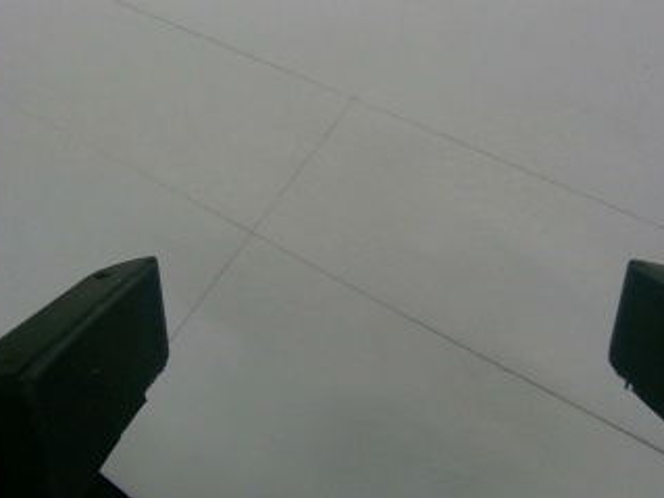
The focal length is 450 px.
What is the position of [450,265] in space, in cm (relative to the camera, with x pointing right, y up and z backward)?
(5.2, -0.7, -19.6)

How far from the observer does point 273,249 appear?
205mm

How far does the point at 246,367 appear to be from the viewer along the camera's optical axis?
7.21 inches

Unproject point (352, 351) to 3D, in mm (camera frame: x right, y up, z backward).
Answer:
(9, -41, -183)

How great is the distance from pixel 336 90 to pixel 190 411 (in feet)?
0.57

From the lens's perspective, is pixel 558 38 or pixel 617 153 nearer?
pixel 617 153

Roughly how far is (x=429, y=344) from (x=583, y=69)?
0.581 ft

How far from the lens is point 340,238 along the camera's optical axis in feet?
0.67

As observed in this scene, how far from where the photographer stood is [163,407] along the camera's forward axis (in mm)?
178

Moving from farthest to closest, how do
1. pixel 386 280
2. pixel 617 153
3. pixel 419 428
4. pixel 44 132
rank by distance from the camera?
pixel 44 132
pixel 617 153
pixel 386 280
pixel 419 428

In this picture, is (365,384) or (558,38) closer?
(365,384)

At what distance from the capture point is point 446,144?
8.83 inches

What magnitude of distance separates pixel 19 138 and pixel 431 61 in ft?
0.74

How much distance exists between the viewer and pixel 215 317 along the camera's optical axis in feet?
0.63

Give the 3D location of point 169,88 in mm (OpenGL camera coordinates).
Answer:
(-89, 88, -251)

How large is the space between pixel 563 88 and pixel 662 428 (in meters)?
0.17

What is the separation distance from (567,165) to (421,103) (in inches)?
3.11

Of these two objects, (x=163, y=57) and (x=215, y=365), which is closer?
(x=215, y=365)

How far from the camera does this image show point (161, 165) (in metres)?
0.23

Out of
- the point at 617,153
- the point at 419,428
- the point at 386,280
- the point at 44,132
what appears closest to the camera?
the point at 419,428

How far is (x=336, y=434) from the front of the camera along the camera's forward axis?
17.0 cm

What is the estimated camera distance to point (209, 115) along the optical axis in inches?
9.50

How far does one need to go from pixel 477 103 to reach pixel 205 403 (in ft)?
0.64
